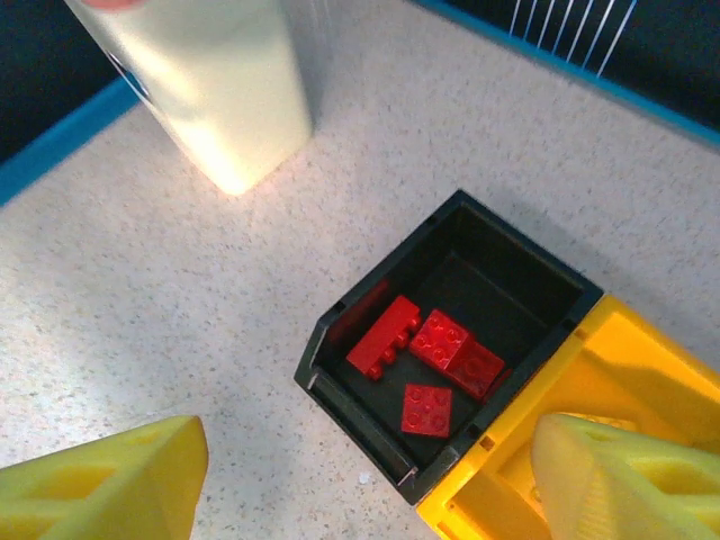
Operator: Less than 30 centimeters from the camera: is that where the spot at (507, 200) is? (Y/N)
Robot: N
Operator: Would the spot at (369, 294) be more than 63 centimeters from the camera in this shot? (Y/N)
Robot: N
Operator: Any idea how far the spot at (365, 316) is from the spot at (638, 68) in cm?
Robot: 37.9 centimeters
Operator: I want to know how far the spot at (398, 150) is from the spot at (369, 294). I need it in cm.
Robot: 19.5 centimeters
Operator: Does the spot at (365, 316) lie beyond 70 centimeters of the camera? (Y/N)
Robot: N
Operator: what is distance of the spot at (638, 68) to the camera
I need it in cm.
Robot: 43.5 centimeters
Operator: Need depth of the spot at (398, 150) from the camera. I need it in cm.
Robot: 43.9 centimeters
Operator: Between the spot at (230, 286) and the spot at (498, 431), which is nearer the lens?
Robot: The spot at (498, 431)
